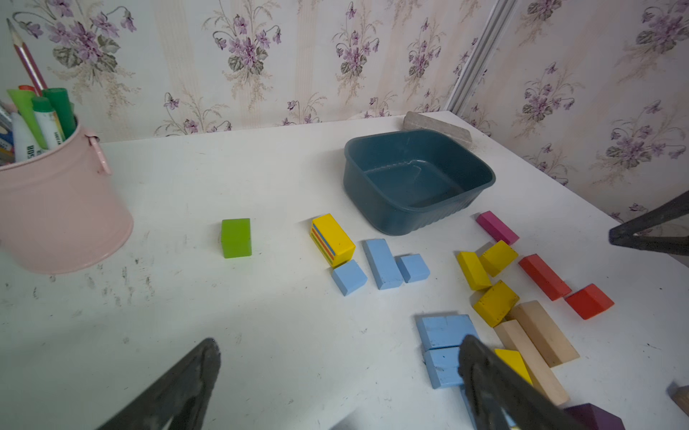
(1) How far should the end effector advance along its axis to be level with the blue building block at (350, 278)? Use cm. Round it. Say it as you would aloud.
Solution: fifteen centimetres
(2) With 10 centimetres more along my pointing direction, would I still be short of the yellow block at (331, 239)? Return a boolean.
Solution: true
(3) State the lateral offset of the yellow block at (331, 239) with respect to the gripper tips. Use cm. Round it. Say it as you would aloud.
Solution: one centimetre left
